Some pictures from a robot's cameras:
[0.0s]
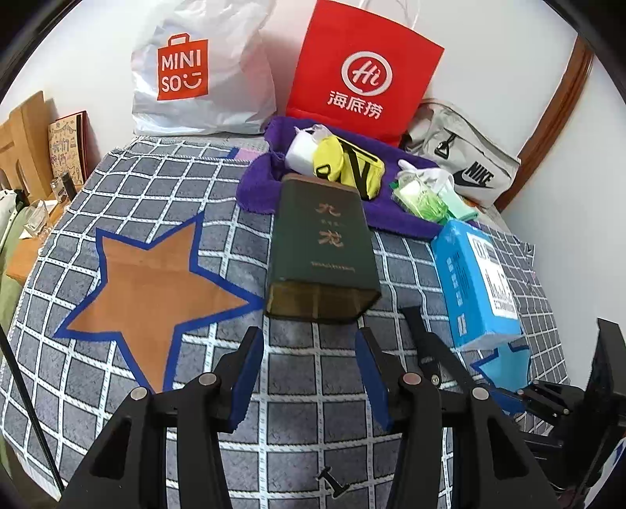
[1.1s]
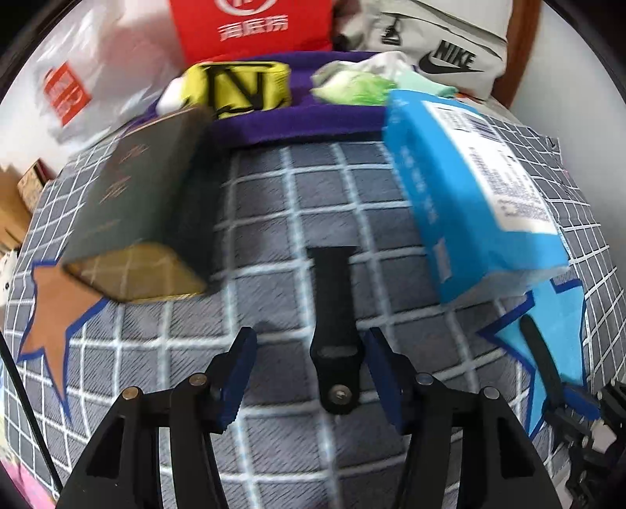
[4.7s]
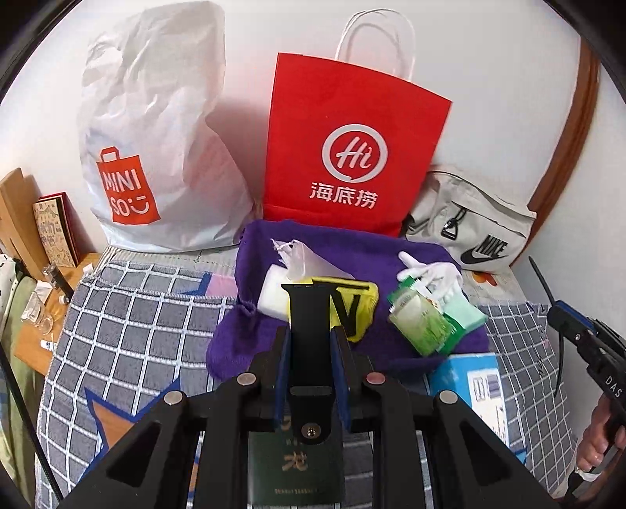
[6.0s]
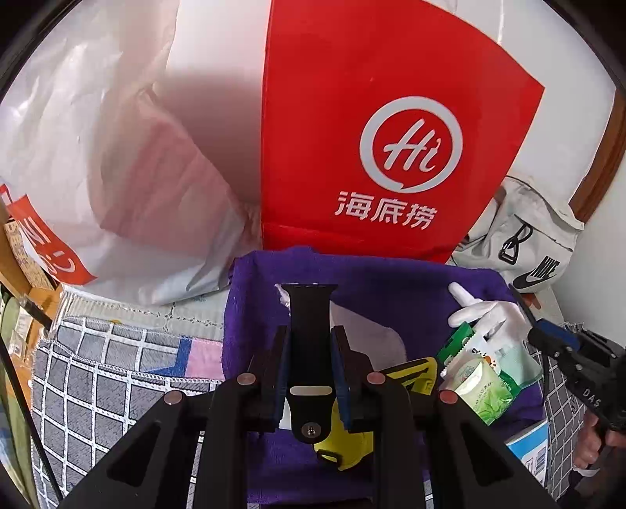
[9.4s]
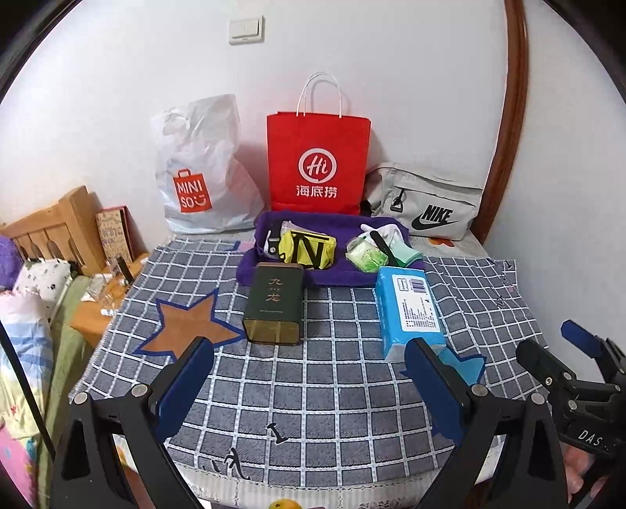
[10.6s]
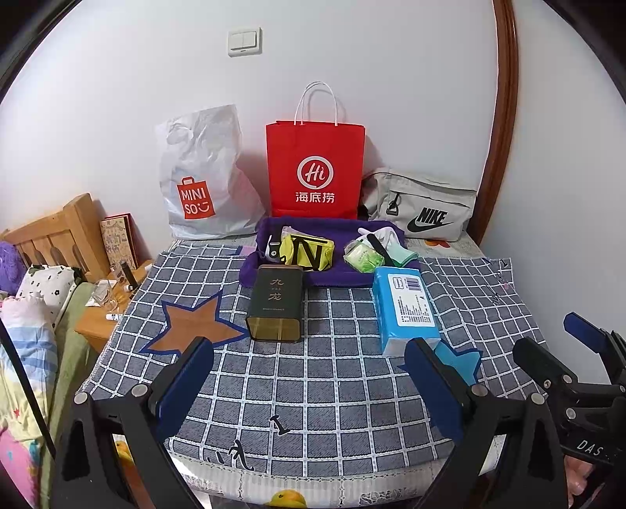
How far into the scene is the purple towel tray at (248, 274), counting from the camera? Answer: Approximately 44.5 centimeters.
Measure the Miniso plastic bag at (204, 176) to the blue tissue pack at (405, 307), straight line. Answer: Roughly 46.3 centimeters.
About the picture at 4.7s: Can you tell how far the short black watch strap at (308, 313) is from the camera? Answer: Somewhere near 12.9 centimeters.
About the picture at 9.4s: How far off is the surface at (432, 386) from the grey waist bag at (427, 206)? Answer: Approximately 56.7 centimeters.
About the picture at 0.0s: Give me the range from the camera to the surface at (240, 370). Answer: Roughly 8.2 centimeters from the viewpoint.
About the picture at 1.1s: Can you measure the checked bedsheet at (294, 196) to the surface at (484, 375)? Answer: Best guess: 16.9 centimeters.
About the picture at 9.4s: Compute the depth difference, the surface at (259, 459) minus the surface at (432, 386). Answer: That's about 13.7 centimeters.
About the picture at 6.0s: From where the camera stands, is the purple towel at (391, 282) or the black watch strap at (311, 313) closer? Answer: I'd say the black watch strap.
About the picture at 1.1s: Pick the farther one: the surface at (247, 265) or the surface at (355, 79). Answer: The surface at (355, 79) is further away.
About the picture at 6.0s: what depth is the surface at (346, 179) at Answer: Somewhere near 18.0 centimeters.
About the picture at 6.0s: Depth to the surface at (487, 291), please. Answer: The depth is 25.7 centimeters.
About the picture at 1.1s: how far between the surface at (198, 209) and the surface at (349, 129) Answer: About 13.6 centimeters, straight-line.
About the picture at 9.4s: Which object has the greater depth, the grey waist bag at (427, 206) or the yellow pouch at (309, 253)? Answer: I'd go with the grey waist bag.
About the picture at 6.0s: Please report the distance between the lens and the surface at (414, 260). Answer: Looks like 24.6 centimeters.
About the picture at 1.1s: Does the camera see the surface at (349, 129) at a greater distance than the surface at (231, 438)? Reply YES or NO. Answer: YES
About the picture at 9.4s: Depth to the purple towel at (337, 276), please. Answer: Approximately 42.7 centimeters.
